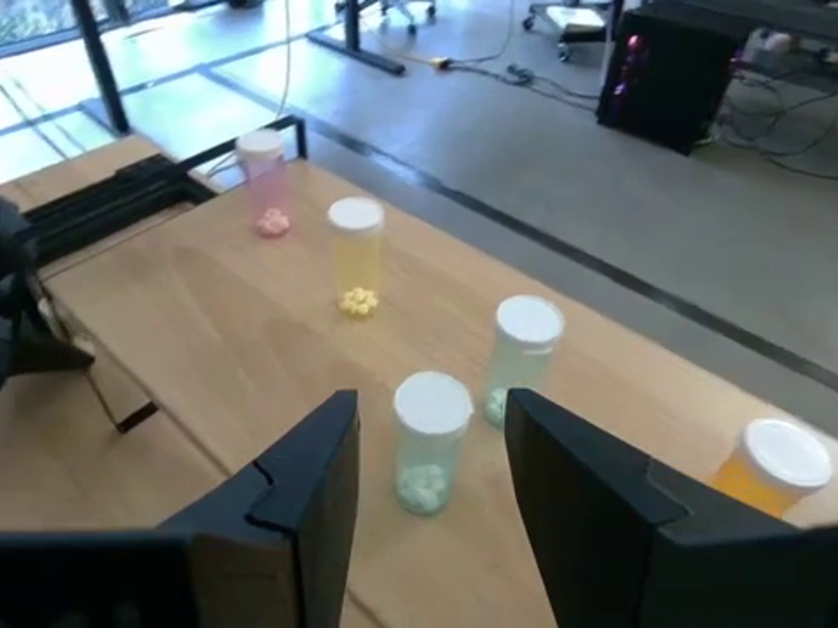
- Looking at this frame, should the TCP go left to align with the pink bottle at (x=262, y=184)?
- yes
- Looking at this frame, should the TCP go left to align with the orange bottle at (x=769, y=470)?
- no
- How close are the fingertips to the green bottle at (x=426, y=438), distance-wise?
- 3.2 inches
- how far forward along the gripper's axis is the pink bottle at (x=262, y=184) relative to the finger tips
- 9.5 inches
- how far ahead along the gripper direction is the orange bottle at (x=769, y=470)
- 2.1 inches
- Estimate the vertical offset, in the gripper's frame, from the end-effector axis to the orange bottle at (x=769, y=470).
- down: 2.1 inches
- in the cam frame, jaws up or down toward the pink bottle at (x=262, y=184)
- up
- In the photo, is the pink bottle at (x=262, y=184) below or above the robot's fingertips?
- above
